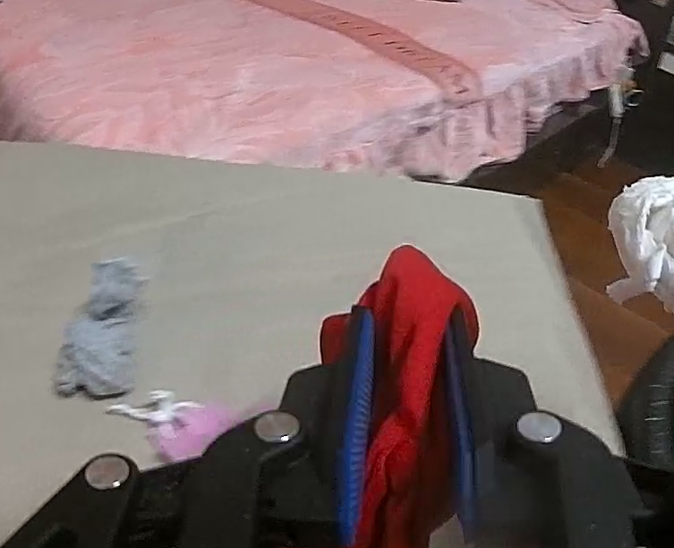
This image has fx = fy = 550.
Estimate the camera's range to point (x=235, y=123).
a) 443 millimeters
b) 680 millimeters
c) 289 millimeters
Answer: b
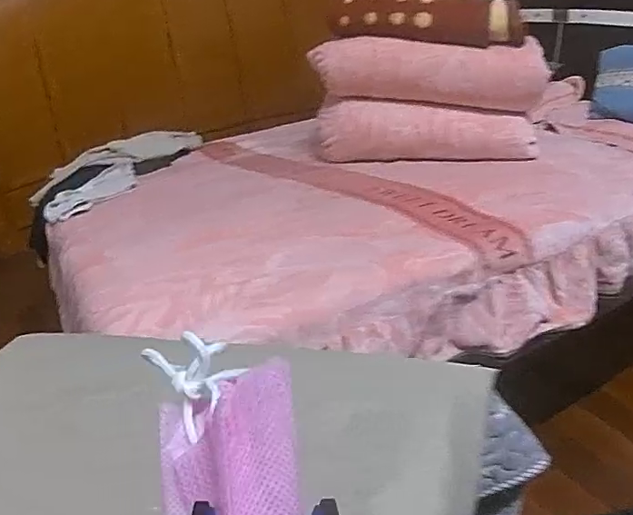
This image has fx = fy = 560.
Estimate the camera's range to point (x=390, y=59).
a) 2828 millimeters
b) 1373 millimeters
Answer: b
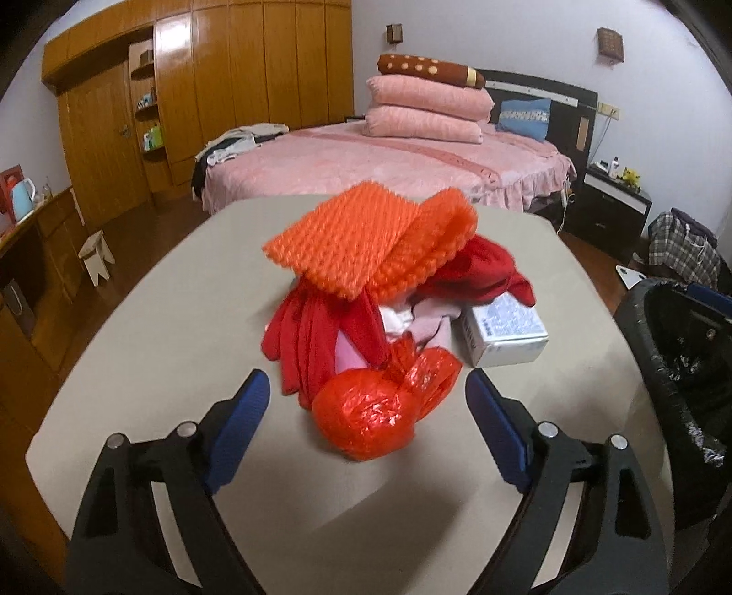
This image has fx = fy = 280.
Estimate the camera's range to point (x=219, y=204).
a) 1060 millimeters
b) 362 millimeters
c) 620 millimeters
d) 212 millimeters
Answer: a
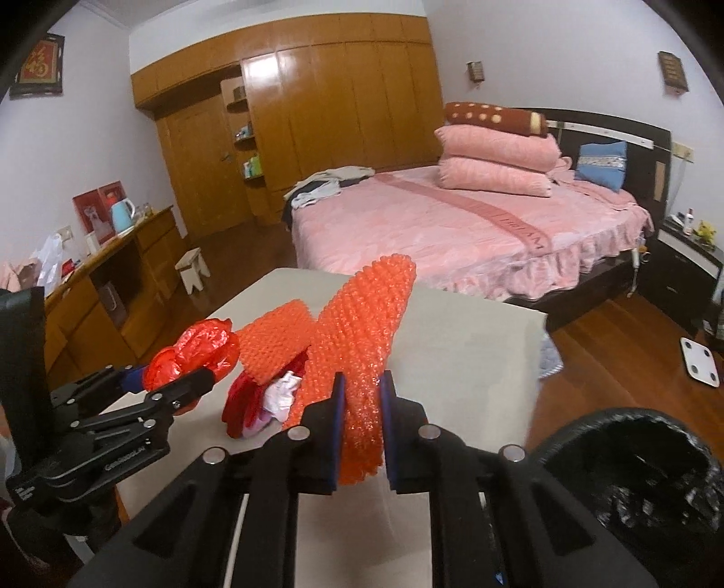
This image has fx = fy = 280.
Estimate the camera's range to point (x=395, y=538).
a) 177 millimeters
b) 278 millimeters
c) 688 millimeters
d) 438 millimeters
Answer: a
